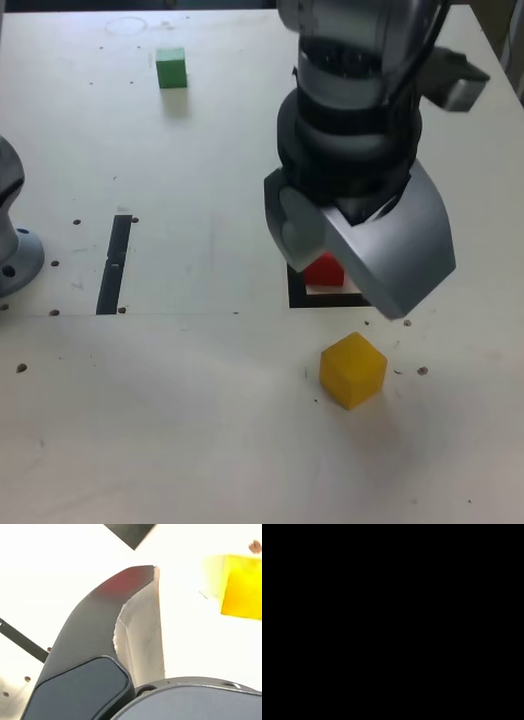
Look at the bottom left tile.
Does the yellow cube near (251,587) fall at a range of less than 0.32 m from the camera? Yes
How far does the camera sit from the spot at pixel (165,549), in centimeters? It's 24.5 cm away.
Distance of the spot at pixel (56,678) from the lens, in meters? Roughly 0.074 m from the viewpoint.
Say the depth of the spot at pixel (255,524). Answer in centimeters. 21.5 cm or so.
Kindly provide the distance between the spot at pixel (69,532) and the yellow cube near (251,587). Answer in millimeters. Straight line: 171 mm.
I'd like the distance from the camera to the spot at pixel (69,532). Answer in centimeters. It's about 26.0 cm away.
